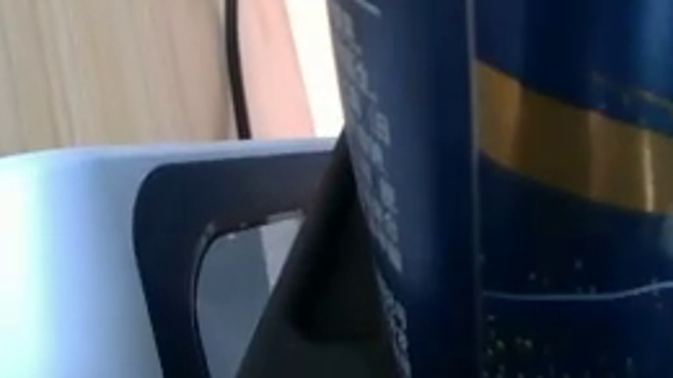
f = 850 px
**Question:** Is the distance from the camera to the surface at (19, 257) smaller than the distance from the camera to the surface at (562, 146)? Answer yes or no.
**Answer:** No

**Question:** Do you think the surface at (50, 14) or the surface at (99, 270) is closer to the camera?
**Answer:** The surface at (99, 270)

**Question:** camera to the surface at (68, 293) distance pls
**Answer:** 10.9 cm

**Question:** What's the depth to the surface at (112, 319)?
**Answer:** 10.9 cm

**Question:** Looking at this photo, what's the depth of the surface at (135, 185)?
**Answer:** 11.6 cm

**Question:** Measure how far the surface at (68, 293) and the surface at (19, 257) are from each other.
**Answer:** 0.7 cm

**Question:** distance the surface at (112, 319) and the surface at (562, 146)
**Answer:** 7.1 cm

